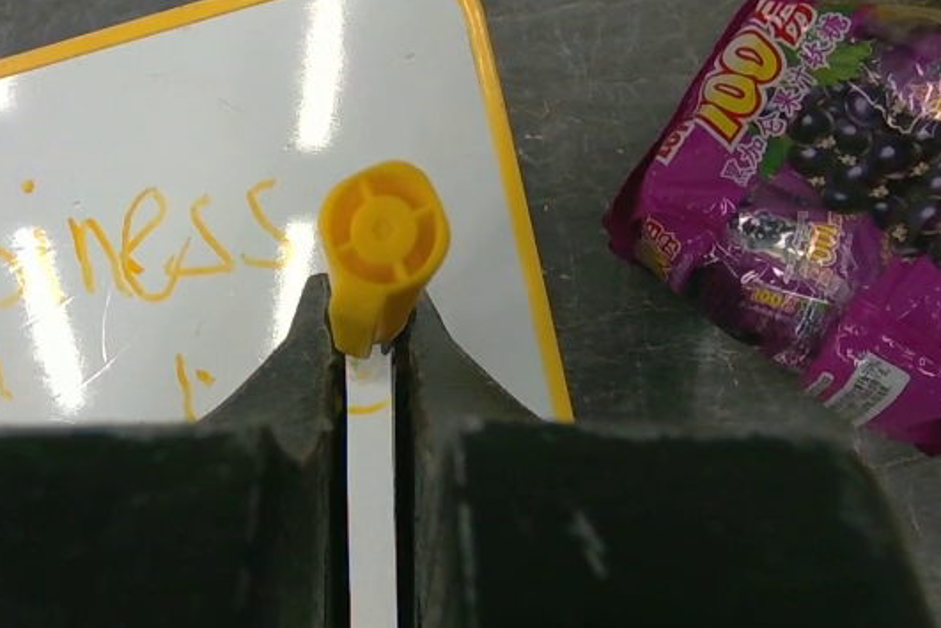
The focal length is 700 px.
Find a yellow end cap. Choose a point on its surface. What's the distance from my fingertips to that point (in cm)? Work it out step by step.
Where the fingertips would meet: at (372, 297), depth: about 14.9 cm
Yellow end cap: at (383, 227), depth: about 7.0 cm
Ahead = object depth - fingertip depth = 7.0 - 14.9 = -7.9 cm
Right of the fingertips: about 0.2 cm
Down from the fingertips: about -1.7 cm
Distance = sqrt(ahead^2 + right^2 + down^2) = sqrt((-7.9)^2 + 0.2^2 + (-1.7)^2) = 8.1 cm
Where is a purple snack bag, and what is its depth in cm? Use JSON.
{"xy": [789, 201], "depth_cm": 24.2}
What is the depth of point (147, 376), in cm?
23.6
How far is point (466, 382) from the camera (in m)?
0.09
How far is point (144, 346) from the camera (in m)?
0.23
